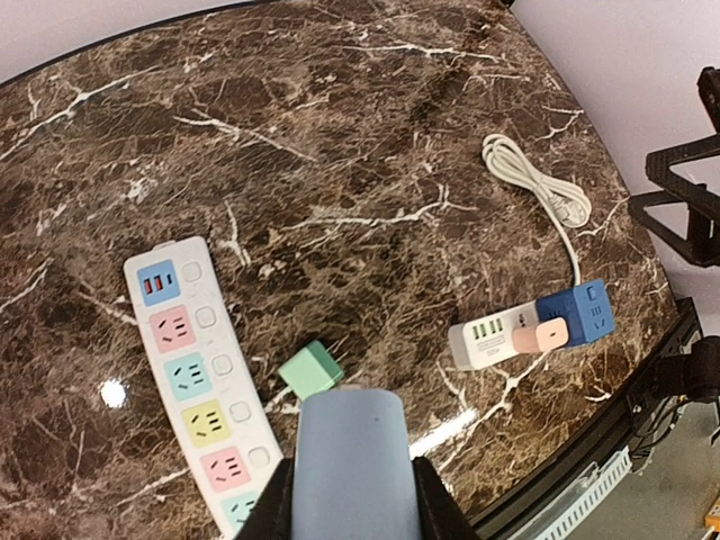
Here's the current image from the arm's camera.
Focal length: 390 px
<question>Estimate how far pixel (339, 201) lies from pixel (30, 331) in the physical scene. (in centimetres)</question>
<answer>roughly 34.7 centimetres</answer>
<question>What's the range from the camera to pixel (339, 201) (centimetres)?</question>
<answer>roughly 39.9 centimetres</answer>
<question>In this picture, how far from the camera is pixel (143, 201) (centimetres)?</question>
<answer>roughly 34.6 centimetres</answer>
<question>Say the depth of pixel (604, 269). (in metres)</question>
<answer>roughly 0.481 metres</answer>
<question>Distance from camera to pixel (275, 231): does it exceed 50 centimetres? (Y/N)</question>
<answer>N</answer>
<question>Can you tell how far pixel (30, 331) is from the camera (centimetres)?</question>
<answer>roughly 28.5 centimetres</answer>
